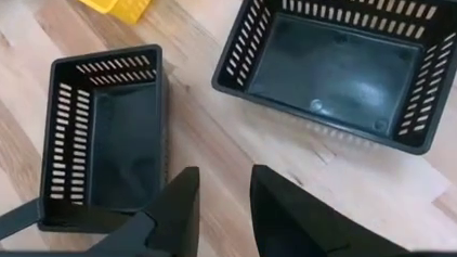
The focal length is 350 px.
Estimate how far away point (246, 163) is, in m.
0.310
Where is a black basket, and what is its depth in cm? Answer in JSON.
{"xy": [343, 52], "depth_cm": 30.4}
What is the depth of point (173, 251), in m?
0.059
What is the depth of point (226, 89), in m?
0.277
